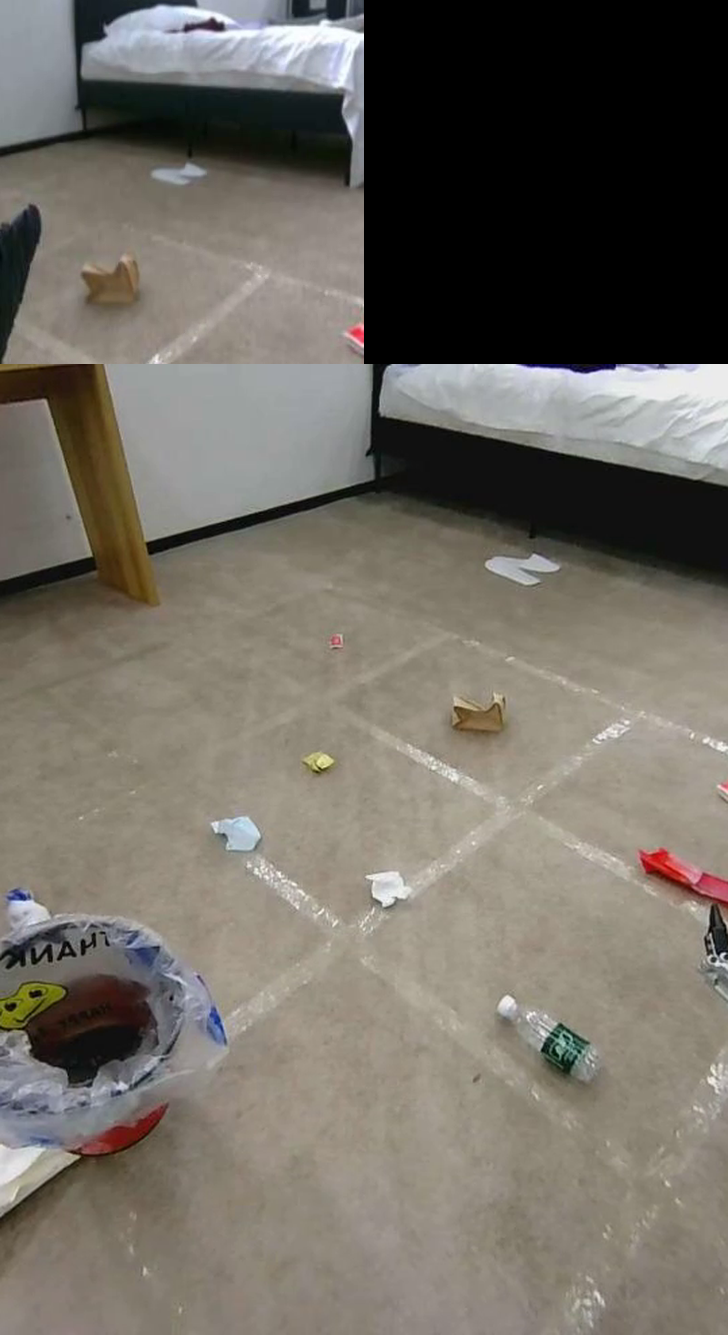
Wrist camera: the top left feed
Along the camera's viewing axis, the brown paper bag located at column 113, row 280 is 4 ft out.
The scene depth at point column 309, row 314 is 4 ft.
Seen from the camera, point column 177, row 92 lies at a depth of 9 ft.
In this image, the depth of point column 135, row 21 is roughly 11 ft.
Comparing how far point column 149, row 156 and point column 273, row 48 are from the camera, the farther is point column 149, row 156.
Of point column 308, row 293 and point column 102, row 212, the one in front from the camera's view is point column 308, row 293.
The brown paper bag located at column 113, row 280 and point column 135, row 21 sit about 8 ft from each other.
